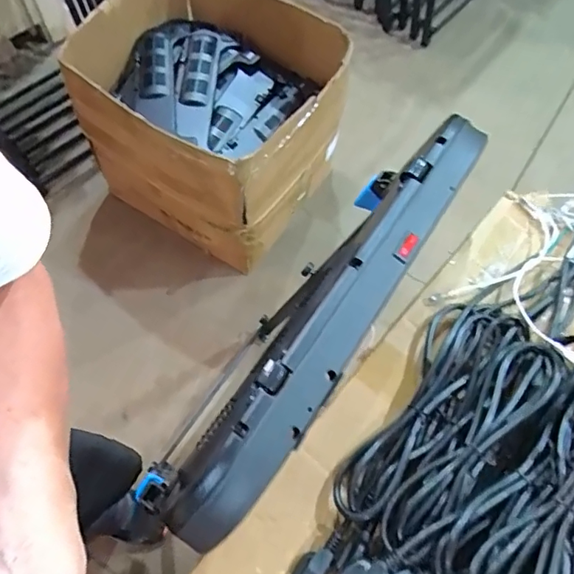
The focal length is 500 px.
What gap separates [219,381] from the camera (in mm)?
1458

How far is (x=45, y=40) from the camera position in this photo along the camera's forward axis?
1.956 meters

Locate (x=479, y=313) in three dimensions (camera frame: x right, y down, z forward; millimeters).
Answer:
(191, 27, 497)

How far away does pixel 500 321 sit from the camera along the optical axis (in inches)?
19.54

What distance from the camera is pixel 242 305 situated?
5.189 ft

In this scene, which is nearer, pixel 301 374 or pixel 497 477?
pixel 301 374

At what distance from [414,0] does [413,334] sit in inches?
77.46

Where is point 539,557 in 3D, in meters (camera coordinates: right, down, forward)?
(0.191, 0.204, 0.380)

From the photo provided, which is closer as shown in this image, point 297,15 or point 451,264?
point 451,264

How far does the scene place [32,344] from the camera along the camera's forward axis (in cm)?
38.8

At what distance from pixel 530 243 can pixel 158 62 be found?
3.949 ft

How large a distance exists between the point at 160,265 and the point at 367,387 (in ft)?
4.064

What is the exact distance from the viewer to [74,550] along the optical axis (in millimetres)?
349

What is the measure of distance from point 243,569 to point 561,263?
1.415ft

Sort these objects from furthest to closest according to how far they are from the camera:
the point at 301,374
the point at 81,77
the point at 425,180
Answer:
the point at 81,77 → the point at 425,180 → the point at 301,374

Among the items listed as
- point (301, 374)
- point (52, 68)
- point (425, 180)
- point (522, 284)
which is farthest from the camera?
point (52, 68)

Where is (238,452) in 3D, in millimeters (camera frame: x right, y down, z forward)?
(-35, 121, 366)

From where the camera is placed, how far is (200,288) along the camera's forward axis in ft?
5.253

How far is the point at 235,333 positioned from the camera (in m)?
1.579

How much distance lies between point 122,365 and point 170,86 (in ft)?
2.556

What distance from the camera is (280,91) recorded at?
1454mm

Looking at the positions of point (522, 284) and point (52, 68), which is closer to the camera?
point (522, 284)

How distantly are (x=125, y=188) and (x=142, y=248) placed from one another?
0.639 ft
